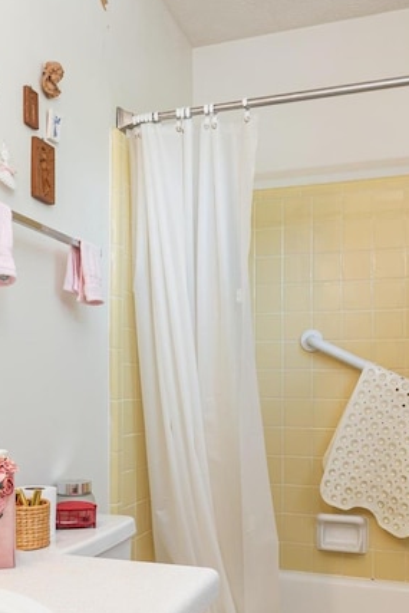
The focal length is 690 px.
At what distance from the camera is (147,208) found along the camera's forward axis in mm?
2272

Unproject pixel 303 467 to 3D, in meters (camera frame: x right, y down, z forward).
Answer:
(0.41, 0.67, 2.84)

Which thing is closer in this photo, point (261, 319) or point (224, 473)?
point (224, 473)

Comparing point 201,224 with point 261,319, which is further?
point 261,319

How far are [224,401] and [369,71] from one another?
60.5 inches

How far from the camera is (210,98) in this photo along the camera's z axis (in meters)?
3.09

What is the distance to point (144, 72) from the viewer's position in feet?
8.39

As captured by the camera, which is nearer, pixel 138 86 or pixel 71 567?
pixel 71 567

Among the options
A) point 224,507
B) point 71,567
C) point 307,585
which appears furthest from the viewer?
point 307,585

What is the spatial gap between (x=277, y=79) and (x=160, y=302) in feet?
4.20

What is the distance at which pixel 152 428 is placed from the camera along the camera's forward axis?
220 cm

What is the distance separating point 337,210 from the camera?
9.68 ft

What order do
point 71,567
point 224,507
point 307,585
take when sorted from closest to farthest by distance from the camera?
1. point 71,567
2. point 224,507
3. point 307,585

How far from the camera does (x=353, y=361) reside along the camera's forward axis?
281 cm

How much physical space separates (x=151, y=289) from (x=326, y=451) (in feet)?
3.57

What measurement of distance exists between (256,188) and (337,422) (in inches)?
41.2

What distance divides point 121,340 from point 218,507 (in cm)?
63

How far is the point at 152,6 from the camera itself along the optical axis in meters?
2.65

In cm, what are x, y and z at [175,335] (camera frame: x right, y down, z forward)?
(-9, 10, 218)

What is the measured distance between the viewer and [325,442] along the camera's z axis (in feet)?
9.26

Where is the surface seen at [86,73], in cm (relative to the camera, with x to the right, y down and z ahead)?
(-36, -68, 211)

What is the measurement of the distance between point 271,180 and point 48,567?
2.24 metres

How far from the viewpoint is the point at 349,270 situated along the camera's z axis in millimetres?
2913
